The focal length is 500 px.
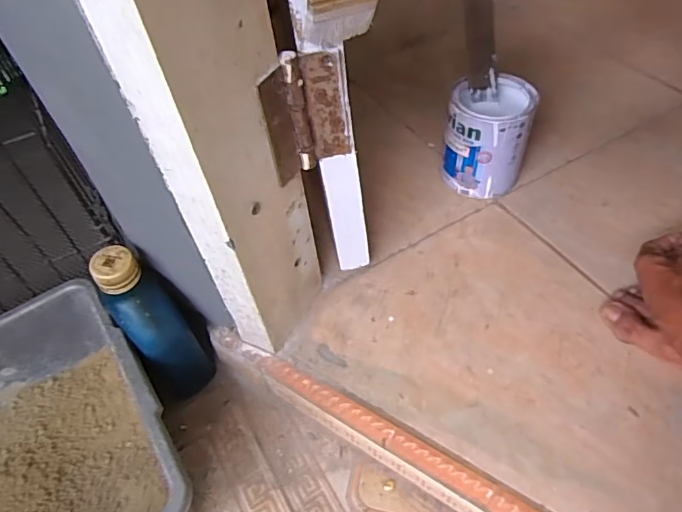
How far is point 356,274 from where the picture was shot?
599 millimetres

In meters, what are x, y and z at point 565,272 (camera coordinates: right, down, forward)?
(0.258, 0.019, 0.570)

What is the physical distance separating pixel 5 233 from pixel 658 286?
2.056 ft

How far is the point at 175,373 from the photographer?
1.788ft

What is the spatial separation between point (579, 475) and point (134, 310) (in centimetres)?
43.9

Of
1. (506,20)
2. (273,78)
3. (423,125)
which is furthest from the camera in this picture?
(506,20)

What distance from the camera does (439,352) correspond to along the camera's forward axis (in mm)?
523

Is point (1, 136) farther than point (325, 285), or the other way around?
point (325, 285)

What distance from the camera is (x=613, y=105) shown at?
770 mm

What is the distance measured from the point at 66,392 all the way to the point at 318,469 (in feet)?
1.063

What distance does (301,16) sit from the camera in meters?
0.350

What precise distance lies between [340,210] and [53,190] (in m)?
0.286

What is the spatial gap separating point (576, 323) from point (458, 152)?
0.806ft

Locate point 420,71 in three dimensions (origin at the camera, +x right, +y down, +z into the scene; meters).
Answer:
(0.141, -0.328, 0.884)

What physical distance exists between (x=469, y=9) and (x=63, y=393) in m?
0.681

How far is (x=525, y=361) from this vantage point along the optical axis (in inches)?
20.01

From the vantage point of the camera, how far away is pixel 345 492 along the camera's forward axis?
513 millimetres

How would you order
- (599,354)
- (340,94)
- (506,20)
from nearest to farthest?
1. (340,94)
2. (599,354)
3. (506,20)

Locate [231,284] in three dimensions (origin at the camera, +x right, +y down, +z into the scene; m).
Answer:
(-0.100, 0.026, 0.456)

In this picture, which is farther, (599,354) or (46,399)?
(46,399)

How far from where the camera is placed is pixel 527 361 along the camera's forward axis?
50.9 centimetres

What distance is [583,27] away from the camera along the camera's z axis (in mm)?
928
